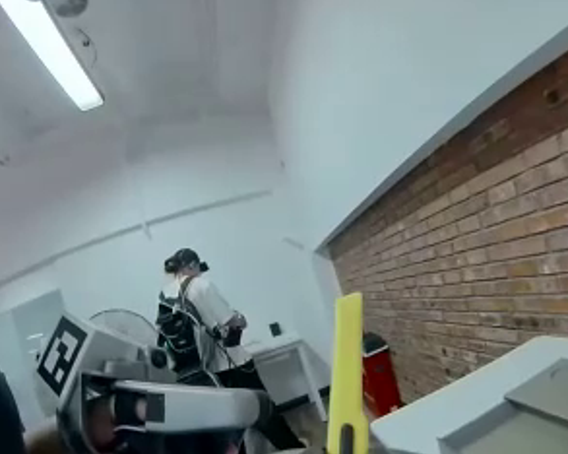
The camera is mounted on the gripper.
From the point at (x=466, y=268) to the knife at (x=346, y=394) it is 1.04 m.
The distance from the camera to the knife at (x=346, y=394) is 0.10 m.
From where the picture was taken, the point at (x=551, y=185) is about 0.55 m away.
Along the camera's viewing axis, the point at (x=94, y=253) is 2.53 m out.
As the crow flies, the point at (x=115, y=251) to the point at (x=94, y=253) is 0.21 m.
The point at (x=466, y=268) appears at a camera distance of 0.92 m.
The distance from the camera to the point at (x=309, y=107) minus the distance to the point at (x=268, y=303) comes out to -0.70 m.
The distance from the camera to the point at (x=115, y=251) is 2.55 m.
